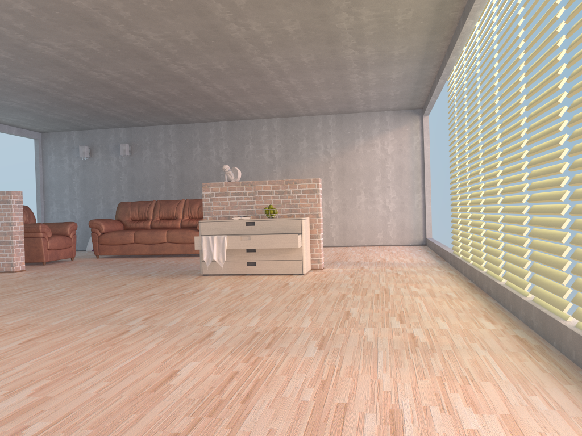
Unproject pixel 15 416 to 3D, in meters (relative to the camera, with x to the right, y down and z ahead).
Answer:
(-0.95, 0.69, 1.74)

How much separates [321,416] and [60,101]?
743cm

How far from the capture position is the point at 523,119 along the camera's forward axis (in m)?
2.95

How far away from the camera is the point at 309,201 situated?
579 cm

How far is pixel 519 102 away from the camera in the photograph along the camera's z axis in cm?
294

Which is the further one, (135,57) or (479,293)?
(135,57)

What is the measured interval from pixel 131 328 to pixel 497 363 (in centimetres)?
205

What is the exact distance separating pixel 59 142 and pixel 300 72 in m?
6.25

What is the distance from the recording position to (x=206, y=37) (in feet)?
16.7

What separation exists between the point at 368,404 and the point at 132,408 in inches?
32.6

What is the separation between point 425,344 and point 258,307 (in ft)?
4.73

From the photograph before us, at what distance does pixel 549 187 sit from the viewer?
2.47m

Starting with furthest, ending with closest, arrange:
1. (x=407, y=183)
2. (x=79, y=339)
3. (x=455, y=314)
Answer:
(x=407, y=183), (x=455, y=314), (x=79, y=339)

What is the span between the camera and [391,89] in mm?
7576

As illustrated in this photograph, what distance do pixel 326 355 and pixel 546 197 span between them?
1.36 metres

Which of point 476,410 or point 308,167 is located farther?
point 308,167

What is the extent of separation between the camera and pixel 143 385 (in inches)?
79.4

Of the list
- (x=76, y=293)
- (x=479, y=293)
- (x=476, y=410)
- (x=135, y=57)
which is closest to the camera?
(x=476, y=410)

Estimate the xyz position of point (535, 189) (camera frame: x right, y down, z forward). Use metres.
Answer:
(1.31, -0.15, 2.70)

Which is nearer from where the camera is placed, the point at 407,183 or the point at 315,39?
the point at 315,39

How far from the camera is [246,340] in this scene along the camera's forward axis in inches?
105

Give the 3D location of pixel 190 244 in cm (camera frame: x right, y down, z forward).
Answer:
(-161, 43, 807)

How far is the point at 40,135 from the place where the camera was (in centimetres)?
1043
